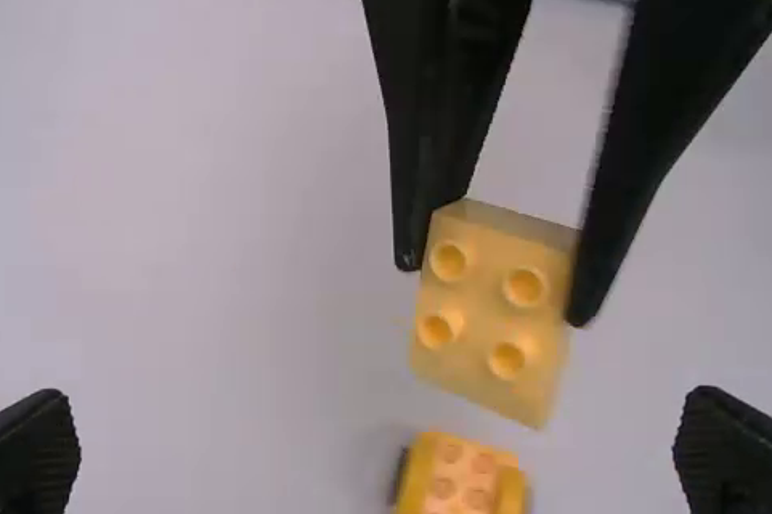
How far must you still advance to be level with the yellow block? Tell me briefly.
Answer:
That'd be 3.2 cm.
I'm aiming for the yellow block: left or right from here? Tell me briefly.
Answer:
That's right.
